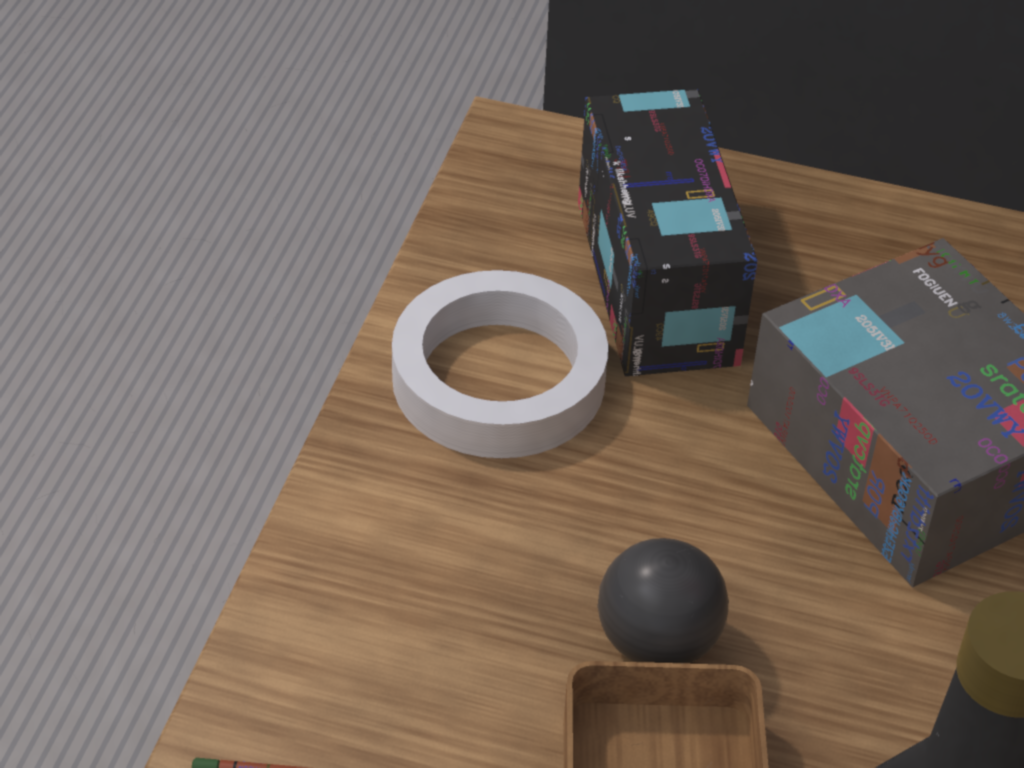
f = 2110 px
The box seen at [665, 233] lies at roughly 1015 mm from the camera.
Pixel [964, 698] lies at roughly 580 mm from the camera.
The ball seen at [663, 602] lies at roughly 889 mm from the camera.
